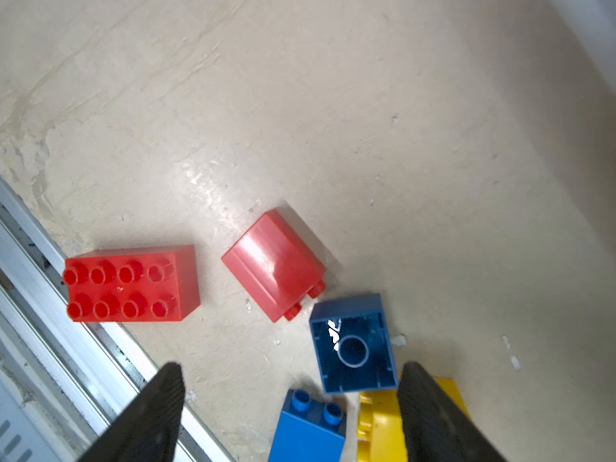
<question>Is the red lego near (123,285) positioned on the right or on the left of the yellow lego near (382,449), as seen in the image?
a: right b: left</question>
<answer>b</answer>
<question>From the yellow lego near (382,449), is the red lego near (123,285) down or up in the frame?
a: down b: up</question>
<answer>b</answer>
